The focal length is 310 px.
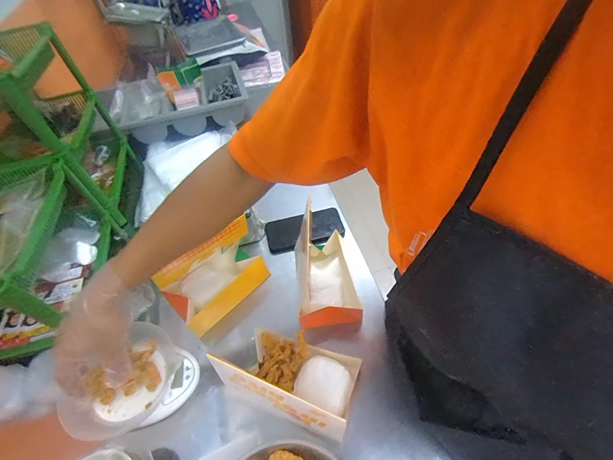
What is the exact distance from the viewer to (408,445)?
431mm

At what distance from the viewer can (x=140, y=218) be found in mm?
708

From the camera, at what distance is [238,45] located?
1130mm

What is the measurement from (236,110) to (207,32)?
2.318ft

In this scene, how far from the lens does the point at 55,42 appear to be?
0.669 meters

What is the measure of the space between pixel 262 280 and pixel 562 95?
1.720 feet

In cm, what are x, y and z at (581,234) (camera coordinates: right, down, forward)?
(15.7, 0.3, 17.5)

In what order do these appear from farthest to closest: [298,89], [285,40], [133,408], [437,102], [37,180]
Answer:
[285,40]
[37,180]
[133,408]
[298,89]
[437,102]

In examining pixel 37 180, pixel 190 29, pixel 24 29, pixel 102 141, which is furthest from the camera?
pixel 190 29

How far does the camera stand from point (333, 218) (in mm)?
675

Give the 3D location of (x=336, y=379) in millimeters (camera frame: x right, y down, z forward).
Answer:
(43, 217, 445)

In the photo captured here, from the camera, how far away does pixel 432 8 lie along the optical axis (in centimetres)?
18.0

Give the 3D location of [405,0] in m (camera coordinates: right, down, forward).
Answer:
(0.059, -0.137, 0.182)

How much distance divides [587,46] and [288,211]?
573 mm

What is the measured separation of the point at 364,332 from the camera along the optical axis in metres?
0.543

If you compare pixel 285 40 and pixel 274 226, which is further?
pixel 285 40

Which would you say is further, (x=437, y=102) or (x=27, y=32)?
(x=27, y=32)

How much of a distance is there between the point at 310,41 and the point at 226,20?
4.606ft

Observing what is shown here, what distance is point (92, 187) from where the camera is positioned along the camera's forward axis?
65.9 cm

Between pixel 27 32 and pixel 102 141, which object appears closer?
pixel 27 32

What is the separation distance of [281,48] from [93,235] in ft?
6.339

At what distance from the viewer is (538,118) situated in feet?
0.546

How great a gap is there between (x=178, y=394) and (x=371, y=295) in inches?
14.43
